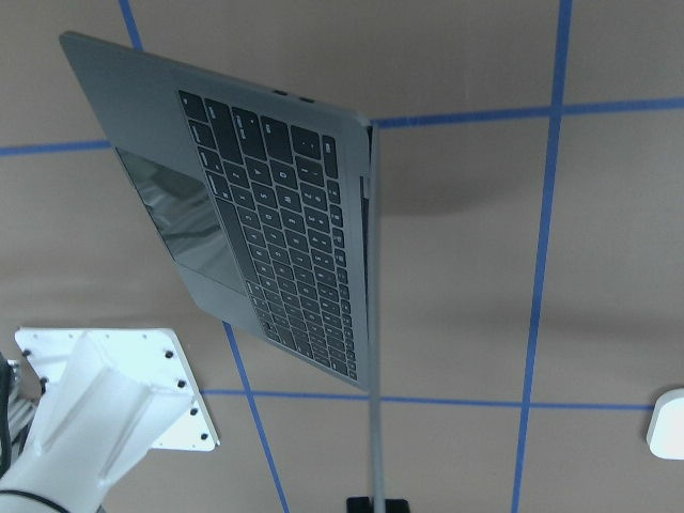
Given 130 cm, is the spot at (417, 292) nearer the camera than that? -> yes
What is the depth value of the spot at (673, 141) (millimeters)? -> approximately 457 mm
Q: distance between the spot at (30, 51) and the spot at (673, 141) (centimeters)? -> approximately 64.4 cm
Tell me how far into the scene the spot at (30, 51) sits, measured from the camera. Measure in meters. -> approximately 0.514 m
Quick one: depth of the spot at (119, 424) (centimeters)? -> approximately 69.6 cm
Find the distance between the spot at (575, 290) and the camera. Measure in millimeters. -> approximately 559 mm
